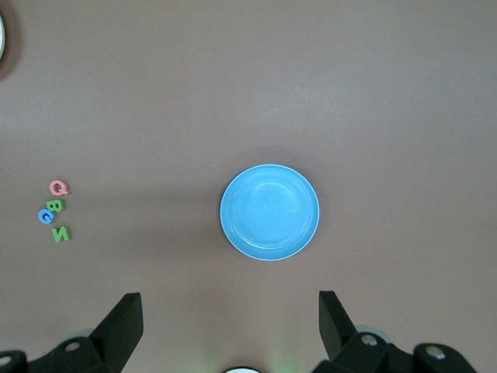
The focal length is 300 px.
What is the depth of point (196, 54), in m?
0.576
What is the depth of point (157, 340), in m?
0.668
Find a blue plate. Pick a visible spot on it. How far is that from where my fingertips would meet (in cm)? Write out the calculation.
Where the fingertips would meet: pixel (230, 297), depth ≈ 16.4 cm
Blue plate: pixel (269, 212), depth ≈ 61.4 cm
Forward = object depth - fingertip depth = 61.4 - 16.4 = 45.0 cm
Right of the fingertips ≈ 4.9 cm
Down from the fingertips ≈ -0.9 cm
Straight-line distance = √(forward² + right² + down²) = √(45.0² + 4.9² + (-0.9)²) = 45.3 cm
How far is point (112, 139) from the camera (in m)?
0.606
